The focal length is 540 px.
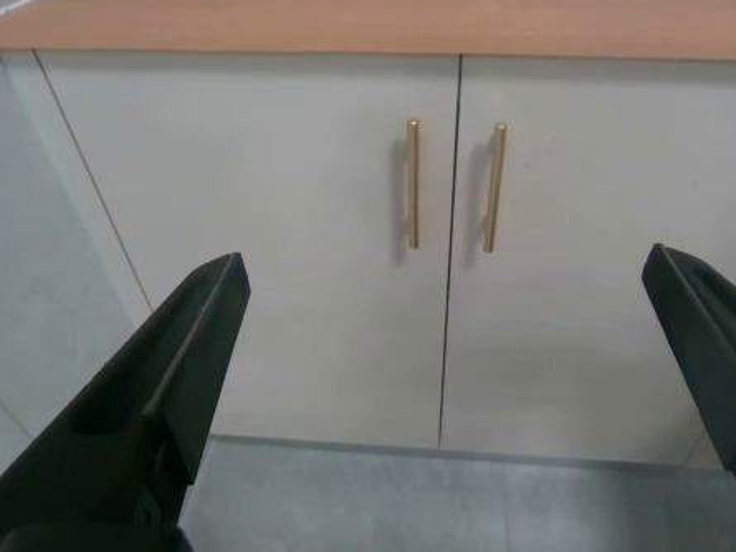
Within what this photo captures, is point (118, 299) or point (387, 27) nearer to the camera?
point (387, 27)

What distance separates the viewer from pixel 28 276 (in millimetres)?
571

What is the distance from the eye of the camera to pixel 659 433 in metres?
0.771

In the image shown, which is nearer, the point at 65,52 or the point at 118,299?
the point at 65,52

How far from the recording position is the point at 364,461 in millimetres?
975

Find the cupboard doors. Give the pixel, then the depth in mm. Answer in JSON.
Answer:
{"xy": [450, 235], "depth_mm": 587}

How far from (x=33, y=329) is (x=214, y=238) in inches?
8.21

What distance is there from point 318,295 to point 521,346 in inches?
10.77

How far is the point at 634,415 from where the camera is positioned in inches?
29.48

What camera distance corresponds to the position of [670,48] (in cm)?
42.5

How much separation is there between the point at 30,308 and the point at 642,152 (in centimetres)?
64.0

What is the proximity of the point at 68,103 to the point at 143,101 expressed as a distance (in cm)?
7.9

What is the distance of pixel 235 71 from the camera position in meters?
0.499

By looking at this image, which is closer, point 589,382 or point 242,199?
point 242,199

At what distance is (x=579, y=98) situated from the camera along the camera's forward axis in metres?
0.467

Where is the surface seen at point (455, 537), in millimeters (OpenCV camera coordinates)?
(145, 438, 853)

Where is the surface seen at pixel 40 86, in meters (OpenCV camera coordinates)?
(-0.319, -0.184, 0.539)

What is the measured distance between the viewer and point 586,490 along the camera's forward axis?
0.889m
